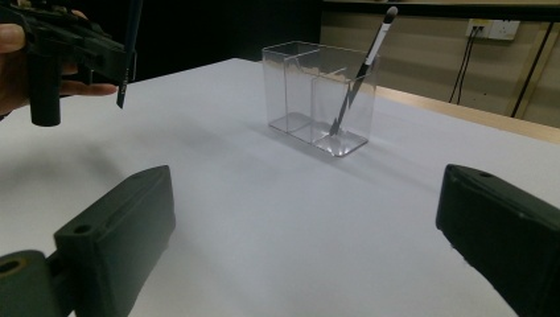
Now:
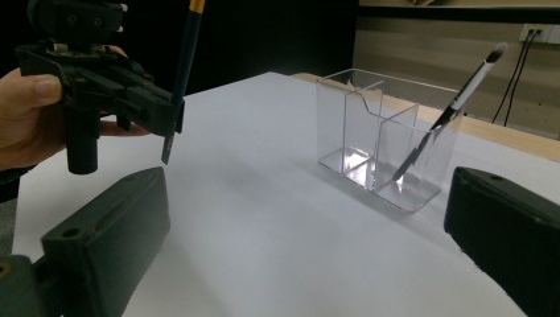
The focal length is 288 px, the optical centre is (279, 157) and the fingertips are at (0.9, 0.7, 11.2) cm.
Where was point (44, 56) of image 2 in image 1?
[8, 7]
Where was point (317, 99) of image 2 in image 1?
[263, 69]
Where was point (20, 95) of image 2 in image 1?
out of view
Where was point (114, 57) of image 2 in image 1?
[75, 17]
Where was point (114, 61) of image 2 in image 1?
[75, 21]
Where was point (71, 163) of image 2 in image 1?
[34, 114]
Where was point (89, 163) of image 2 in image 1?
[51, 115]
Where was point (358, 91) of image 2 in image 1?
[294, 56]
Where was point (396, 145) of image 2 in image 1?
[330, 105]
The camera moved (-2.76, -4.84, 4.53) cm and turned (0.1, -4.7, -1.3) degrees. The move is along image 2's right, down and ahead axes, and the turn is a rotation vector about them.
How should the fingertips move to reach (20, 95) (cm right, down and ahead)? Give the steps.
In image 1: out of view, so can't triangulate
Depth ≈ 18.8 cm
Right of the camera ≈ -17.1 cm
Down from the camera ≈ -4.1 cm
Offset = (right, down, depth) - fingertips = (-17.1, -4.1, 18.8) - (0.9, 0.7, 11.2) = (-18.0, -4.8, 7.6) cm
Between the fingers? no
